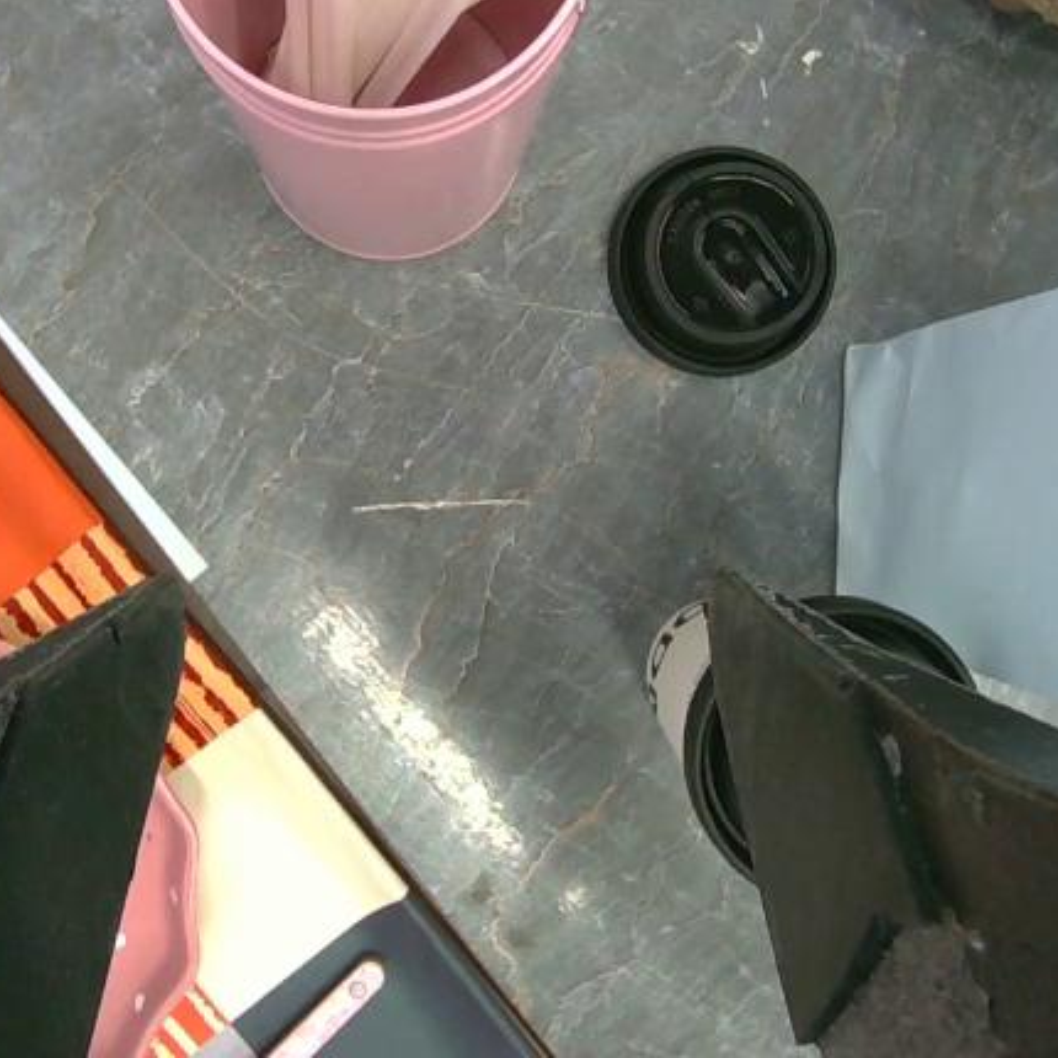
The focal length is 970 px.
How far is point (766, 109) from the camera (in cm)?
38.4
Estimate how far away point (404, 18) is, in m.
0.28
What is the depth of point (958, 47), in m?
0.39
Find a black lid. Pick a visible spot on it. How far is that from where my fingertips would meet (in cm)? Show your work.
Where the fingertips would meet: pixel (443, 591), depth ≈ 14.9 cm
Black lid: pixel (722, 239), depth ≈ 36.6 cm
Ahead = object depth − fingertip depth = 36.6 − 14.9 = 21.7 cm
Right of the fingertips ≈ 10.3 cm
Down from the fingertips ≈ -10.6 cm
Total distance = √(ahead² + right² + down²) = √(21.7² + 10.3² + (-10.6)²) = 26.3 cm
